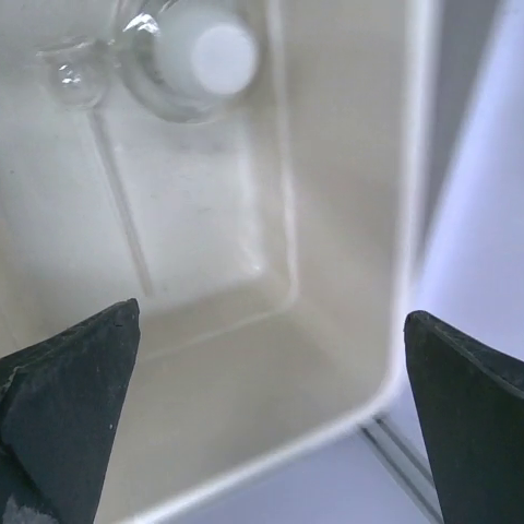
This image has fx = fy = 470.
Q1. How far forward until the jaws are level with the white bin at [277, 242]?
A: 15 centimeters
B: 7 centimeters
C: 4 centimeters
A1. A

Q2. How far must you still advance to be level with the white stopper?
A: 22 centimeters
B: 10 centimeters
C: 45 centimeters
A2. B

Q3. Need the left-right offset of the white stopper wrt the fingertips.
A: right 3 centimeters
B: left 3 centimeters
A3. B

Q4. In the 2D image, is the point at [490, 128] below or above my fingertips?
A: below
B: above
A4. B

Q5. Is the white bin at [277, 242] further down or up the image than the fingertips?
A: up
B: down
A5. A

